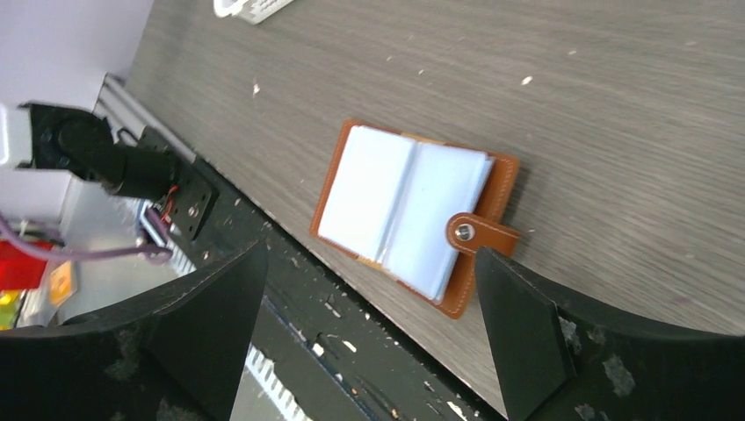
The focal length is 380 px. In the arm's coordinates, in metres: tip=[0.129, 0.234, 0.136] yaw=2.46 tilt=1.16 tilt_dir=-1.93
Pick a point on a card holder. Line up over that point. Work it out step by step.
Card holder: at (474, 230)
Where the gripper would land: (461, 262)
Error right in the picture ≈ 0.015 m
Error up in the picture ≈ 0.017 m
Picture right, in the arm's axes = (cos(yaw), sin(yaw)) = (cos(2.46), sin(2.46)) = (-0.777, 0.630)
Picture up, in the arm's axes = (-sin(yaw), cos(yaw)) = (-0.630, -0.777)
Move = error right · picture right + error up · picture up = 0.015 · (-0.777, 0.630) + 0.017 · (-0.630, -0.777) = (-0.022, -0.004) m
Goal = tip + move = (0.129, 0.234) + (-0.022, -0.004) = (0.107, 0.230) m
Length of the move = √((-0.022)² + (-0.004)²) = 0.022 m
Lined up already (within 0.02 m)? 0.022 ≥ 0.02, so no
